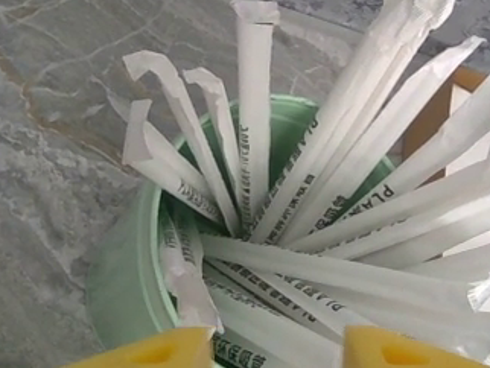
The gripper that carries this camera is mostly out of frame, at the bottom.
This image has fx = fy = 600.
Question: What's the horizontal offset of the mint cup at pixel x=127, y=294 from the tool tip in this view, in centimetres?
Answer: 5.6 left

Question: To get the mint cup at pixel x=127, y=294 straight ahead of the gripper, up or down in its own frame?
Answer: down

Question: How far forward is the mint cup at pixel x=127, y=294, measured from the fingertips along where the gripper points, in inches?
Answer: 4.3

